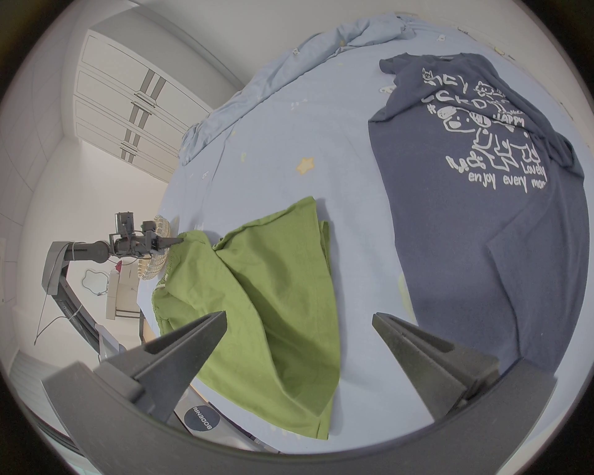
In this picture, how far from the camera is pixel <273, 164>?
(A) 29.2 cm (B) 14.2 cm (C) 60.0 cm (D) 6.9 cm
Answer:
A
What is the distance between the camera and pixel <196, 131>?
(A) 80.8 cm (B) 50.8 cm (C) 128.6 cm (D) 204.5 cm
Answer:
A
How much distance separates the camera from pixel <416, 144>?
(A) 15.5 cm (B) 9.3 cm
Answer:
A
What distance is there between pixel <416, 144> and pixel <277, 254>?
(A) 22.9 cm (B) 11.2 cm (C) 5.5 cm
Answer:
A
